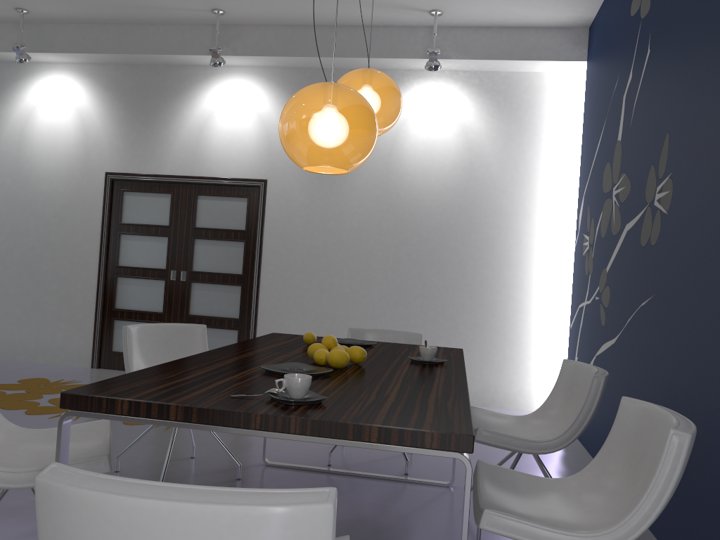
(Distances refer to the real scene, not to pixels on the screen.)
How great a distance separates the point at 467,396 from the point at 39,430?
1.62 m

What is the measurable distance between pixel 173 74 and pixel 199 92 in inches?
13.6

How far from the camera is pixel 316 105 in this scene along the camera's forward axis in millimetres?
2071

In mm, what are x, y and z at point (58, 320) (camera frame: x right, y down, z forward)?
(-3193, 539, 6592)

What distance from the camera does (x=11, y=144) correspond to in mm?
6714

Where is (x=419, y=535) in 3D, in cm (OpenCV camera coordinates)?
(27, 121, 283)

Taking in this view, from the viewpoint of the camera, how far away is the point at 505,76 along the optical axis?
595 centimetres

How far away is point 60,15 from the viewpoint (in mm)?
6116

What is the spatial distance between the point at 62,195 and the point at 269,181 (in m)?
2.28

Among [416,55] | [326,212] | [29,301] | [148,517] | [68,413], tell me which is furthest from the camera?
[29,301]

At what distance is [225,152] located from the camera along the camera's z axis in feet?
20.8

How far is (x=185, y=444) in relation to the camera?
157 inches

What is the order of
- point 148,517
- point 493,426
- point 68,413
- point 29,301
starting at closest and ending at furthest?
point 148,517 → point 68,413 → point 493,426 → point 29,301

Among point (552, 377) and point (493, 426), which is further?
point (552, 377)

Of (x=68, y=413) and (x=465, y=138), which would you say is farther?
(x=465, y=138)

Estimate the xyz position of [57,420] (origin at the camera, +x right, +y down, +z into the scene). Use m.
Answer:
(-2.13, 1.05, 4.38)

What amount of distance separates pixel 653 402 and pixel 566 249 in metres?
2.85

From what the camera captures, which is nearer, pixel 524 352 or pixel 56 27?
pixel 524 352

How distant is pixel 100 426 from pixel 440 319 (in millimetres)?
3999

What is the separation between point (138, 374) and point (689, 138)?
102 inches

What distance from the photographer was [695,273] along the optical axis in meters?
2.73

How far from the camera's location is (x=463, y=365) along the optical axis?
285 centimetres

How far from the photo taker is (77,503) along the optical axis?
975 millimetres
